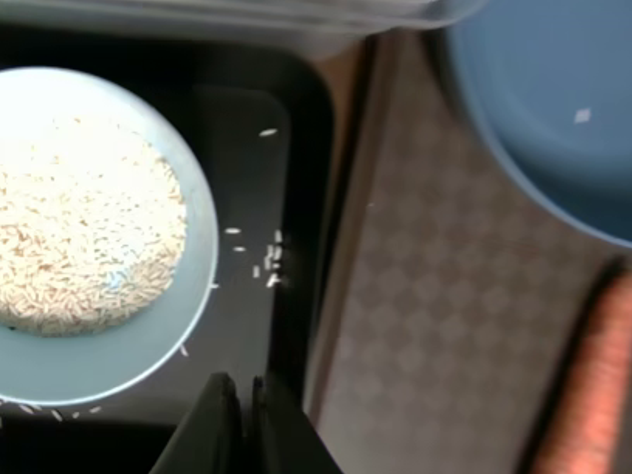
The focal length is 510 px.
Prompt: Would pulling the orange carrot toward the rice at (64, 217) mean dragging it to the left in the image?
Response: yes

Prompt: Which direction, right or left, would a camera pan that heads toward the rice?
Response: left

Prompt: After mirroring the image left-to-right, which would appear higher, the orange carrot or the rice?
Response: the rice

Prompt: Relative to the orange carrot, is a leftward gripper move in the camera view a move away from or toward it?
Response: away from

